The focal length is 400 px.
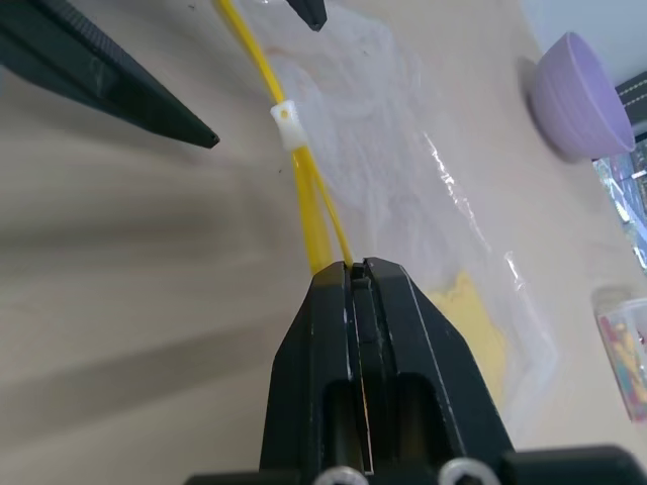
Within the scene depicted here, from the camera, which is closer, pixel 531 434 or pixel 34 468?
pixel 34 468

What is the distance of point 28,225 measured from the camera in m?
0.10

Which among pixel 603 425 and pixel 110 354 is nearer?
pixel 110 354

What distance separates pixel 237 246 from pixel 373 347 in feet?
0.28

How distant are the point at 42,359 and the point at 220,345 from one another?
0.154 ft

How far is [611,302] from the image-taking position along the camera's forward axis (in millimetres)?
360

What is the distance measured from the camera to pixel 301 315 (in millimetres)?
73

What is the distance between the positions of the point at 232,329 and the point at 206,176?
0.180ft

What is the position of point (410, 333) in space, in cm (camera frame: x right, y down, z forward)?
(1.5, 1.5, 6.6)

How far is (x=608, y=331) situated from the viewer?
0.33 meters

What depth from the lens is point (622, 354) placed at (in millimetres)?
336

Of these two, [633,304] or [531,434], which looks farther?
[633,304]

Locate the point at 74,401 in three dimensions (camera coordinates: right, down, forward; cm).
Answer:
(-6.2, 4.1, 9.9)

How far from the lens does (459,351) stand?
64 millimetres

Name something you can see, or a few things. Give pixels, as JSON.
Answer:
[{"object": "clear plastic bag", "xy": [385, 130]}]

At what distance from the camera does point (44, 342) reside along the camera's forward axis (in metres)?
0.10

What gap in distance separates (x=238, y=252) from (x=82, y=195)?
0.05 meters

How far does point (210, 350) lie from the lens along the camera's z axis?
12.2 centimetres
